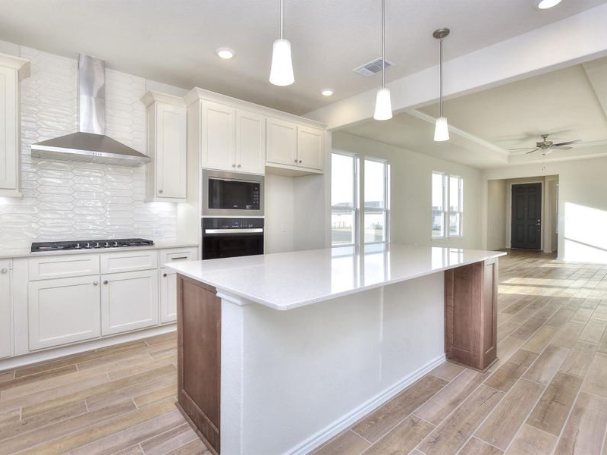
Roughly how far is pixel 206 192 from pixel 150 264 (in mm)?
871

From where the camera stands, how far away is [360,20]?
97.5 inches

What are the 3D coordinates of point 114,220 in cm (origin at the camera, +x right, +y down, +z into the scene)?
(-194, -7, 329)

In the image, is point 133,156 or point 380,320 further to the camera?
point 133,156

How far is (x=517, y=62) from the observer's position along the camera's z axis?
277cm

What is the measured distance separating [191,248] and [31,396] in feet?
5.32

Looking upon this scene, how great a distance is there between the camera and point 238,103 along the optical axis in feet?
11.4

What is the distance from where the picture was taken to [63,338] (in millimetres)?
2629

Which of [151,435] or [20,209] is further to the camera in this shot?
[20,209]

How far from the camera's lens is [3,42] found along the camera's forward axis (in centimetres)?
271

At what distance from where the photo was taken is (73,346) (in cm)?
272

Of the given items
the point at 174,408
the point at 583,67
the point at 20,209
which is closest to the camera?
the point at 174,408

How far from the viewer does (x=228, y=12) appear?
2.37 metres

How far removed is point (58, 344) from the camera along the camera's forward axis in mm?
2610

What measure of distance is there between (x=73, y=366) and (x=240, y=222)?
192 cm

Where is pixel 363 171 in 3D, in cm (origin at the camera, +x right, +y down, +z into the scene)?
(107, -101, 590)

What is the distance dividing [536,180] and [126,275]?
12.1 meters

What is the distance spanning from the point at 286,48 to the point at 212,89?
2431 mm

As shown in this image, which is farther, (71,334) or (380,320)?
(71,334)

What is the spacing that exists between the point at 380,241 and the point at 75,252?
16.6ft

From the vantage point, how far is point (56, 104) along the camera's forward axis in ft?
9.70

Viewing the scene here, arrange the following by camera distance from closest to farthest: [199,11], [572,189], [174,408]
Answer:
[174,408], [199,11], [572,189]

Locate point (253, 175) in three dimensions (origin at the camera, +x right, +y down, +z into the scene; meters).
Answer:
(-0.57, -0.59, 3.66)
